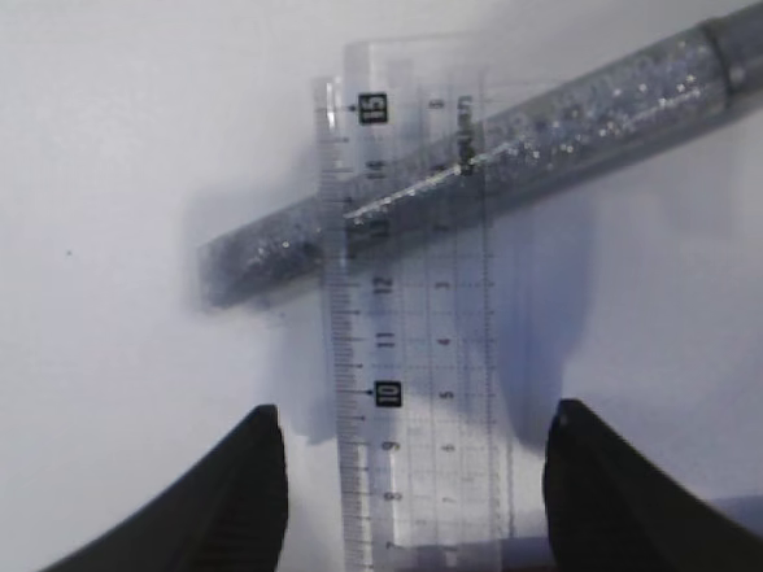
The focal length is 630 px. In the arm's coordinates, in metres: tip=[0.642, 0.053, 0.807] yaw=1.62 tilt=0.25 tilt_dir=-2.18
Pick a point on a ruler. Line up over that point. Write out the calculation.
Ruler: at (409, 337)
Spot straight below the gripper: (411, 420)
Offset right in the picture ≈ 0.000 m
Offset up in the picture ≈ 0.018 m
Picture right, in the arm's axes = (cos(yaw), sin(yaw)) = (cos(1.62), sin(1.62)) = (-0.049, 0.999)
Picture up, in the arm's axes = (-sin(yaw), cos(yaw)) = (-0.999, -0.049)
Move = offset right * picture right + offset up * picture up = 0.000 * (-0.049, 0.999) + 0.018 * (-0.999, -0.049) = (-0.018, -0.001) m
Goal = tip + move = (0.642, 0.053) + (-0.018, -0.001) = (0.624, 0.052) m
Distance to move = sqrt((-0.018)^2 + (-0.001)^2) = 0.018 m
Lined up already (within 0.02 m)? 0.018 < 0.02, so yes
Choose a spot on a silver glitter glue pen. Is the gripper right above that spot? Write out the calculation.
Silver glitter glue pen: at (545, 130)
Spot straight below the gripper: (411, 420)
Offset right in the picture ≈ 0.022 m
Offset up in the picture ≈ 0.054 m
Picture right, in the arm's axes = (cos(yaw), sin(yaw)) = (cos(1.62), sin(1.62)) = (-0.049, 0.999)
Picture up, in the arm's axes = (-sin(yaw), cos(yaw)) = (-0.999, -0.049)
Move = offset right * picture right + offset up * picture up = 0.022 * (-0.049, 0.999) + 0.054 * (-0.999, -0.049) = (-0.055, 0.019) m
Goal = tip + move = (0.642, 0.053) + (-0.055, 0.019) = (0.587, 0.072) m
Distance to move = sqrt((-0.055)^2 + 0.019^2) = 0.058 m
Lined up (within 0.02 m)? 0.058 >= 0.02, so no
